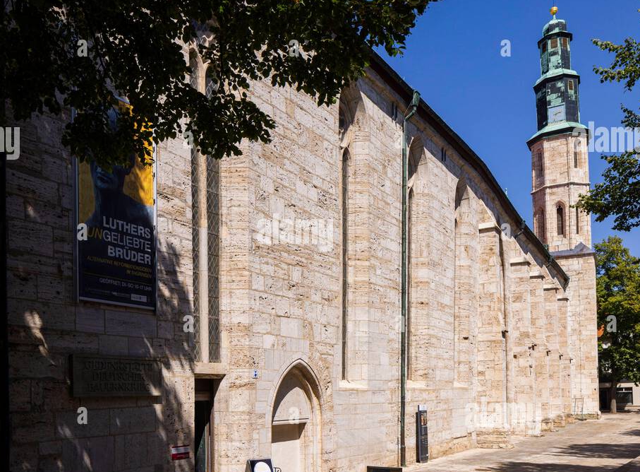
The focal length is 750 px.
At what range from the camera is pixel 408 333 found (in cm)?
2402

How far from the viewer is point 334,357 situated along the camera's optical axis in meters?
18.1

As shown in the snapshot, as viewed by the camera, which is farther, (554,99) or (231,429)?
(554,99)

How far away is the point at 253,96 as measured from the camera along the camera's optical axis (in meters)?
15.5

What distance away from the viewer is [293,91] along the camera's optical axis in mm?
17087

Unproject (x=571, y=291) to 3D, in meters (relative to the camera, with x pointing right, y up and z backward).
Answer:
(20.02, -4.43, -60.26)

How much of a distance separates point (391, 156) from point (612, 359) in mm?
44942

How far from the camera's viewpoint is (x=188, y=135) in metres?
8.69

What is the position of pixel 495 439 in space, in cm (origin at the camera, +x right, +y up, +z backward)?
(689, -799, -2937)

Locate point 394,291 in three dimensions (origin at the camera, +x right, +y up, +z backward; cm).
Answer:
(215, -162, -2190)

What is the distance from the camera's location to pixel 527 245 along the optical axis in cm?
4580

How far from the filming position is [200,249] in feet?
47.0

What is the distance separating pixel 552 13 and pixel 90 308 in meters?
64.2

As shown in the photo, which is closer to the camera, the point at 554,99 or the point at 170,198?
the point at 170,198

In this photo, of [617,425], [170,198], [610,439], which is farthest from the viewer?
[617,425]

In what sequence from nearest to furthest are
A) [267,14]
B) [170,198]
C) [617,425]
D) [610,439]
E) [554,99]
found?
[267,14], [170,198], [610,439], [617,425], [554,99]

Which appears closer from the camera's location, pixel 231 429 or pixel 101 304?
pixel 101 304

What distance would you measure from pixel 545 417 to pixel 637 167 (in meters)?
27.9

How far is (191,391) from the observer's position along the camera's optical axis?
12719 mm

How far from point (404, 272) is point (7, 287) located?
49.2 feet

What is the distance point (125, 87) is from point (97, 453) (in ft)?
17.0

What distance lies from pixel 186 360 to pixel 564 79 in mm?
58101

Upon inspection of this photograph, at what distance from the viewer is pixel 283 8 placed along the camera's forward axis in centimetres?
749
